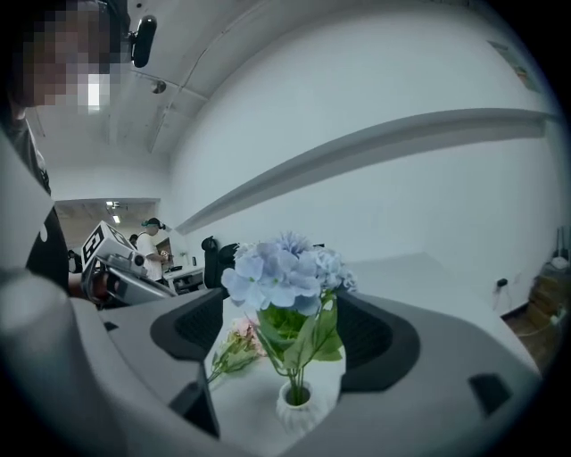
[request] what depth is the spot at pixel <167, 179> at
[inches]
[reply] 85.7
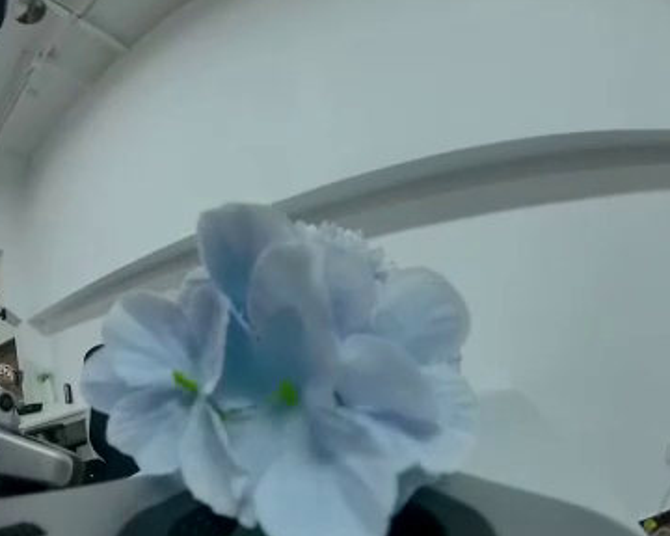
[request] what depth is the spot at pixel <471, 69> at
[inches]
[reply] 30.5
